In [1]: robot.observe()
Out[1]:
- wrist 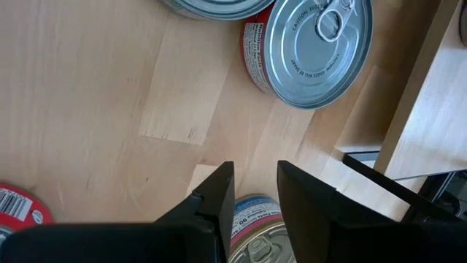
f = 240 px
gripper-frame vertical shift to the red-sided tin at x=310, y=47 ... Up 2.1 in.
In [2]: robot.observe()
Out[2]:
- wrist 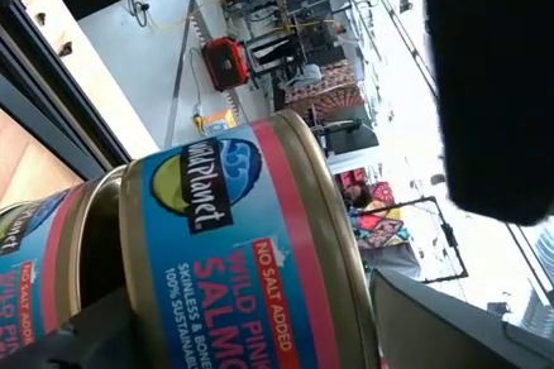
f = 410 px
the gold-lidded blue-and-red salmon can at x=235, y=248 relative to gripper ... Left 0.3 in / up 0.8 in / back 0.7 in.
